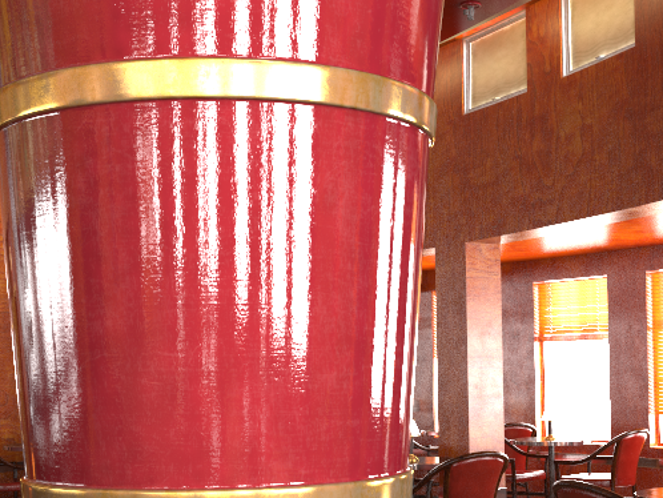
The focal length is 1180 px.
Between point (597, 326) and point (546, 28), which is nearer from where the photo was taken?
point (546, 28)

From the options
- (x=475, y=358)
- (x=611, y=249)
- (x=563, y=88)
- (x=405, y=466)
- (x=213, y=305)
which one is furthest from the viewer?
(x=611, y=249)

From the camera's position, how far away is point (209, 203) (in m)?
0.63

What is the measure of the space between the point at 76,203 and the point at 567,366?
10.1 meters

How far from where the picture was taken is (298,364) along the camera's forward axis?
64 centimetres

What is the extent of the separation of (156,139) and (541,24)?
20.7ft

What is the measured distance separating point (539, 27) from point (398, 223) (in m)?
6.23

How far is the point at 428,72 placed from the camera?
0.72m

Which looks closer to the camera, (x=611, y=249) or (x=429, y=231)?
(x=429, y=231)

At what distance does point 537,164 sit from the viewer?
6.67 metres

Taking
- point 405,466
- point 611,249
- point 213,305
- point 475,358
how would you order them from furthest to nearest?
point 611,249
point 475,358
point 405,466
point 213,305

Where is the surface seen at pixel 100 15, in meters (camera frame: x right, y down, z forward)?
(-0.12, -0.12, 0.64)

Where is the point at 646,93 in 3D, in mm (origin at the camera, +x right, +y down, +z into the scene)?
(1522, -746, 5768)

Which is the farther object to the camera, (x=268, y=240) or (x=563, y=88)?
(x=563, y=88)

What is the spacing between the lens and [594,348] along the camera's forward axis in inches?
401

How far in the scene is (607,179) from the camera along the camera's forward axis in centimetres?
605

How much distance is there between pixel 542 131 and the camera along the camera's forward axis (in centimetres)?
663

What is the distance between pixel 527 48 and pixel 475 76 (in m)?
0.59

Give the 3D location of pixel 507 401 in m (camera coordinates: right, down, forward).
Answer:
(1.62, 1.40, 10.79)

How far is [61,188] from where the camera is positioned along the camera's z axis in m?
0.65

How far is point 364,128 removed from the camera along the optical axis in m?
0.66

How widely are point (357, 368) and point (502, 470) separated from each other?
6137mm

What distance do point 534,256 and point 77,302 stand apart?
9.85m
